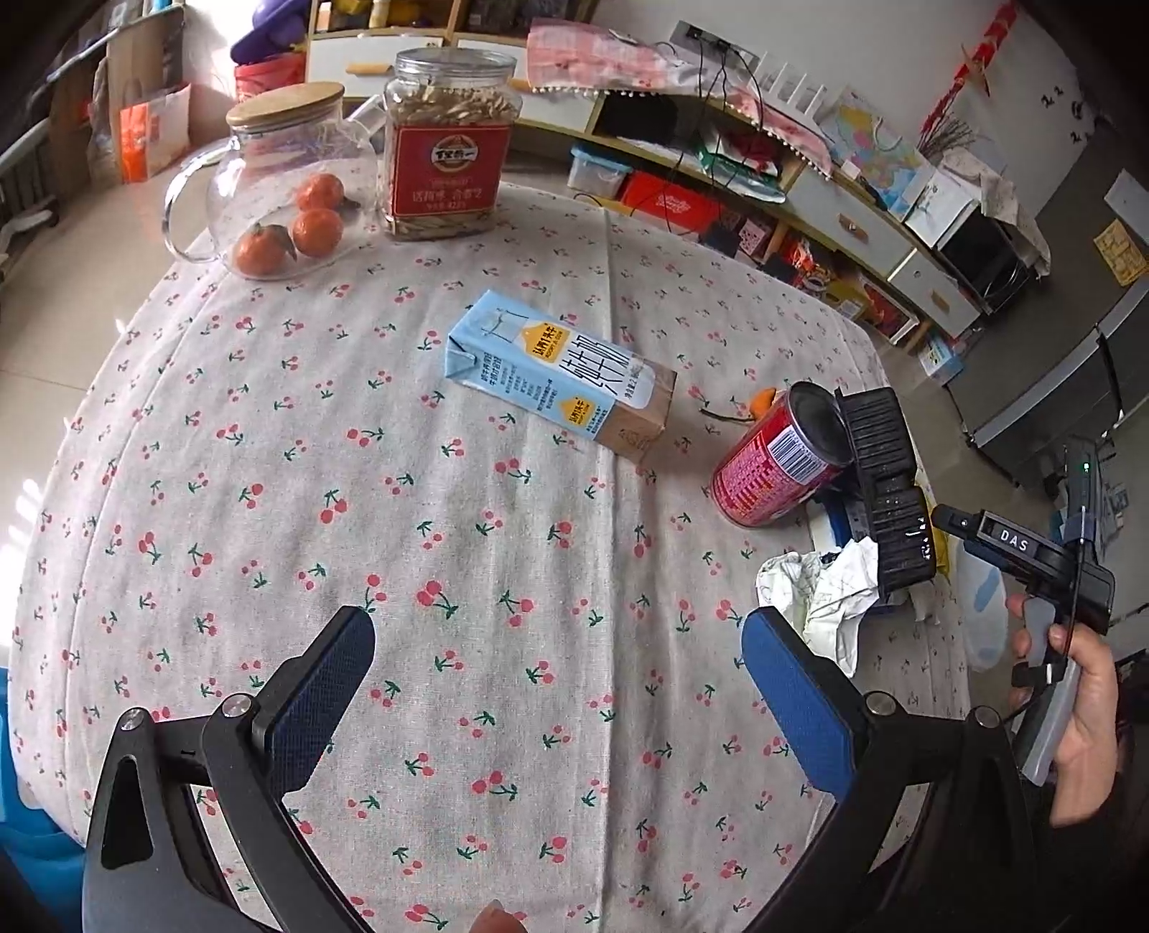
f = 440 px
What's the range from the camera to the cherry-print tablecloth at pixel (x=502, y=574)?
a) 196 mm
b) 431 mm
Answer: a)
Could a parallel gripper set to 20 mm close around the blue milk carton at pixel (x=561, y=374)?
a) Yes
b) No
Answer: b)
Work out how far the blue milk carton at pixel (x=561, y=374) is from the camera's viewpoint.
a) 208 mm
b) 115 mm
Answer: a)
What depth would a depth sensor at the camera report for the seed jar at pixel (x=449, y=144)?
a) 139 mm
b) 223 mm
Answer: b)
If you measured the blue milk carton at pixel (x=561, y=374) with a tape, what would you get along its longest side?
a) 116 mm
b) 213 mm
c) 391 mm
Answer: a)
At what distance from the camera does the tipped red can at pixel (x=776, y=459) appear?
a) 202 mm
b) 344 mm
Answer: a)
